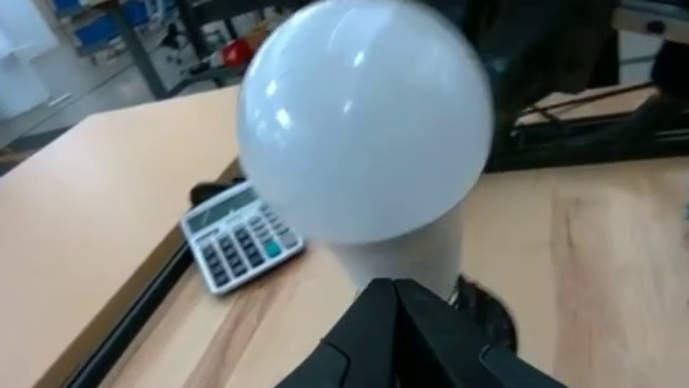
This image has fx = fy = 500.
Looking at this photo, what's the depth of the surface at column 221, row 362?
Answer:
Approx. 18.5 inches.
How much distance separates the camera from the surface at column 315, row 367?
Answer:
Approx. 2.6 inches.
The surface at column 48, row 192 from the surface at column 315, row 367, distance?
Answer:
Approx. 45.2 inches.
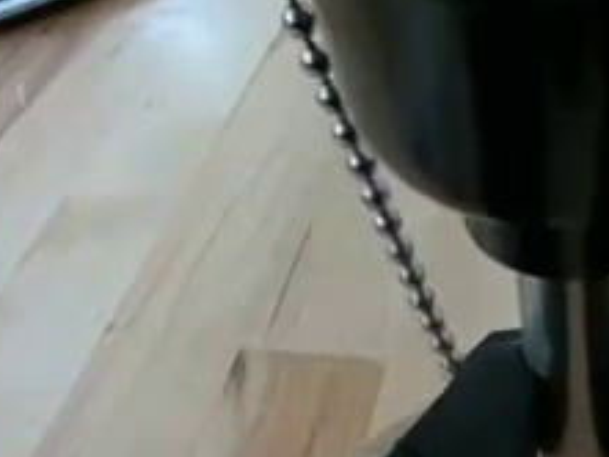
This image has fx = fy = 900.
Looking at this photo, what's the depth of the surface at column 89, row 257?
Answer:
Approx. 13.0 inches.
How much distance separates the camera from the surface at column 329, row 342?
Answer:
Approx. 10.8 inches.
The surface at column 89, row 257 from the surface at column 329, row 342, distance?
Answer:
Approx. 3.9 inches.
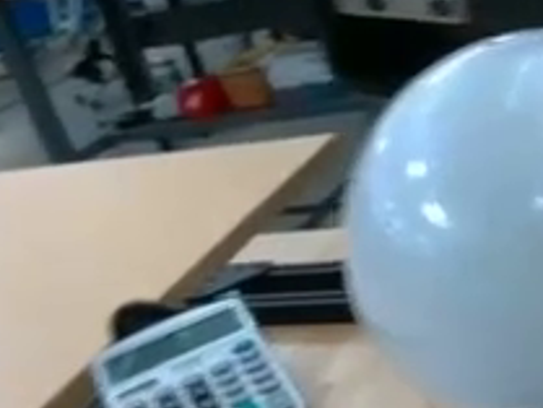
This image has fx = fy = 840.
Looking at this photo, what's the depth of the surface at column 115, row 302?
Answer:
Approx. 34.2 inches.
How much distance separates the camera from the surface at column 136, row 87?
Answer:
Approx. 142.8 inches.
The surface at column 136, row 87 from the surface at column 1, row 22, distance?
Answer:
Approx. 24.7 inches.
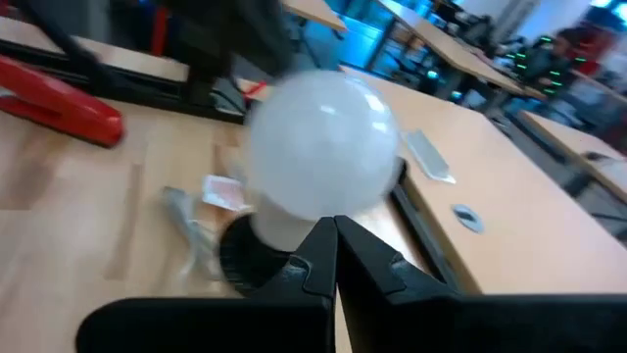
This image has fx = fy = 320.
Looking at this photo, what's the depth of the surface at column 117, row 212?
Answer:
Approx. 14.6 inches.
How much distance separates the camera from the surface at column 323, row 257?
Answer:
Approx. 2.9 inches.
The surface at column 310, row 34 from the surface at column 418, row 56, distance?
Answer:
Approx. 50.8 inches.
